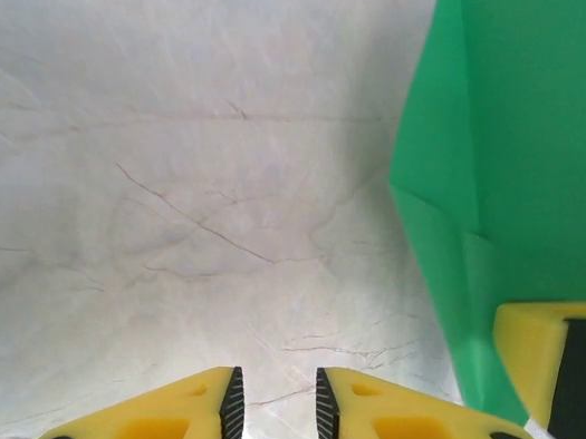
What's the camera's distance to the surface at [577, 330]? About 119 mm.
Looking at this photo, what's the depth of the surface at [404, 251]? About 188 mm.
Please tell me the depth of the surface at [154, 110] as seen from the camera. About 132 mm.
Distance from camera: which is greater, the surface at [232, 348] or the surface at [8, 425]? The surface at [232, 348].
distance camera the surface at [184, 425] About 66 mm.
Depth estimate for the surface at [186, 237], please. About 137 mm.
